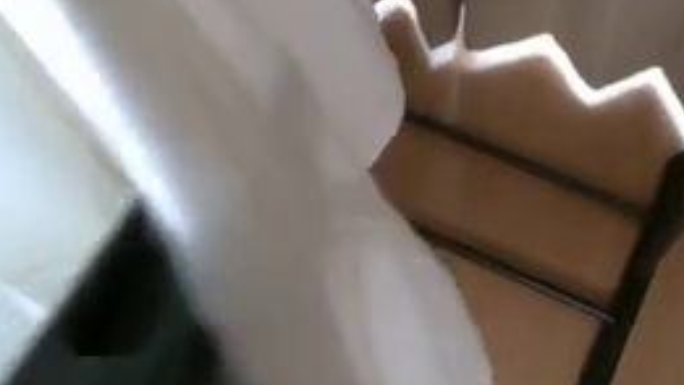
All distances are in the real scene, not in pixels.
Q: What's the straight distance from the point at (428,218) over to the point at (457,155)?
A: roughly 0.11 meters
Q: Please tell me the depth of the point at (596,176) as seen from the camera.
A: Maybe 1.29 meters.
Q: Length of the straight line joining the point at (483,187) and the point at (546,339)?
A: They're about 0.25 meters apart.
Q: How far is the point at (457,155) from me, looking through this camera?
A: Depth: 1.33 meters.
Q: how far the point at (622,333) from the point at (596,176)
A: They're about 0.24 meters apart.
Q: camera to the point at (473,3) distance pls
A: Approximately 1.22 meters.
